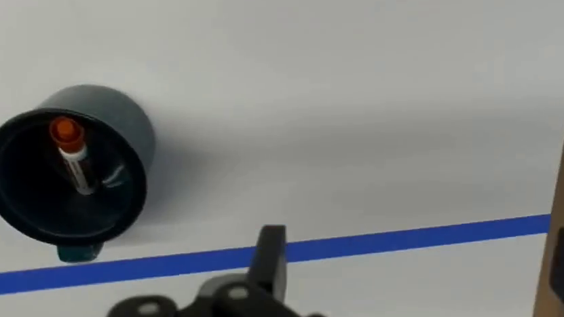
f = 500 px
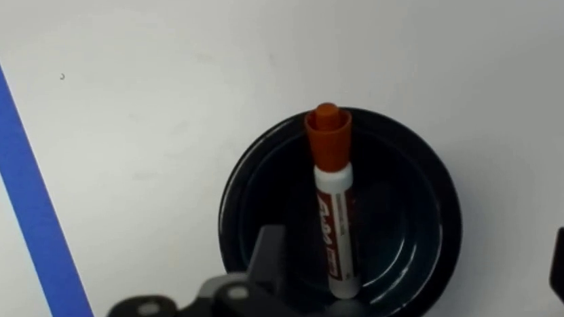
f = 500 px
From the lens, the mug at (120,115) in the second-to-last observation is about 15 inches away.
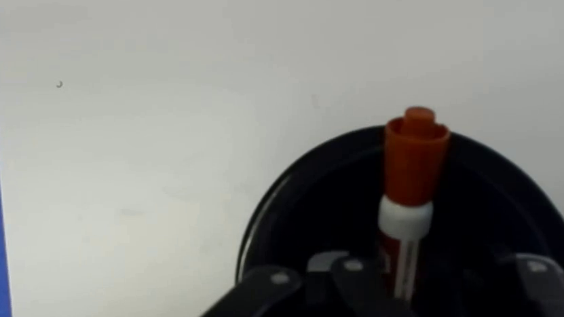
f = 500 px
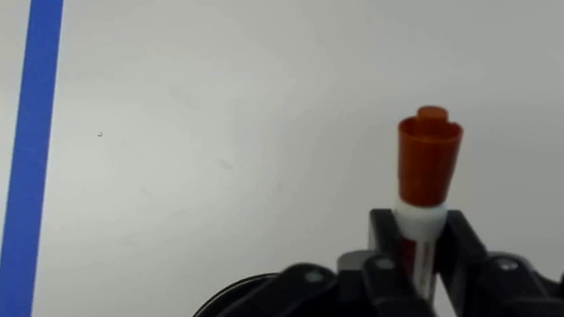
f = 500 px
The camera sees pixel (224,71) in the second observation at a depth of 13 inches.
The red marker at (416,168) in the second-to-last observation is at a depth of 6 inches.
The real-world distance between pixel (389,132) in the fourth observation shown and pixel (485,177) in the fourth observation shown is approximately 3 inches.
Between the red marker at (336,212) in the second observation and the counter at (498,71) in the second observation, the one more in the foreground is the red marker.
